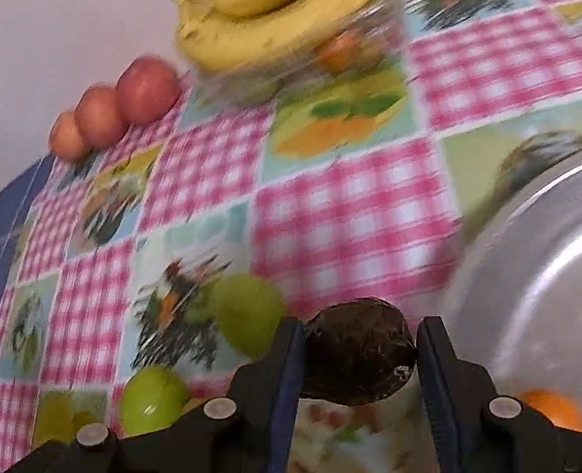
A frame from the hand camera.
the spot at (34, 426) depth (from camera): 309 mm
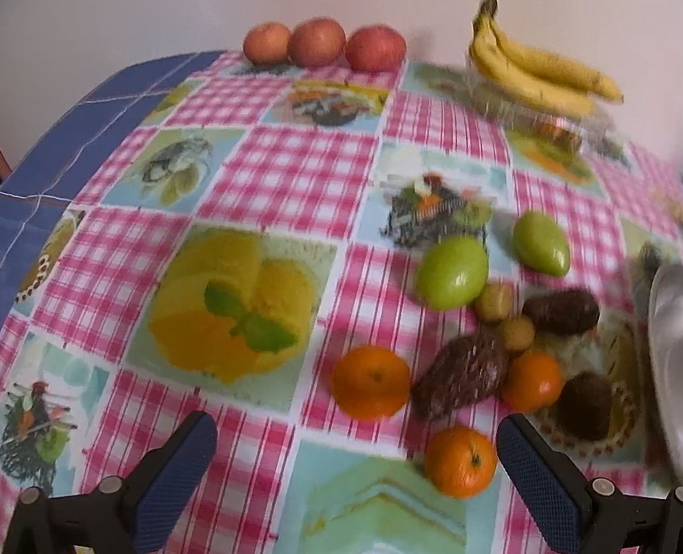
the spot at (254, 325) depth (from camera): 196 mm
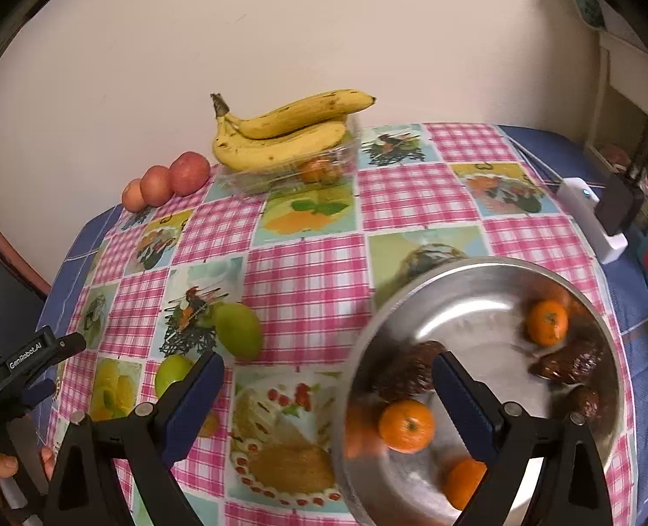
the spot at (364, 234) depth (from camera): 258 mm
